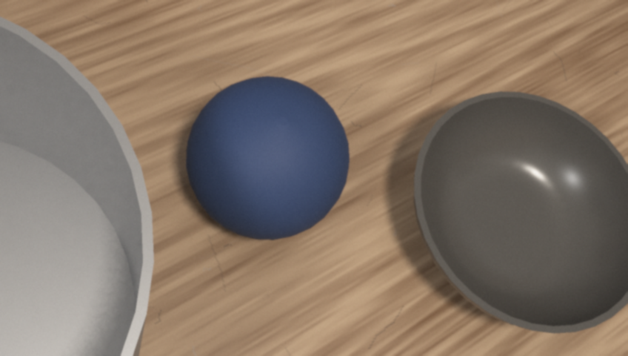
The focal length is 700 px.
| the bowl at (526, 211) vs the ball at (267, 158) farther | bowl |
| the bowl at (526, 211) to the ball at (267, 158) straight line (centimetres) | 15 |
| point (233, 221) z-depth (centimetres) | 27 |
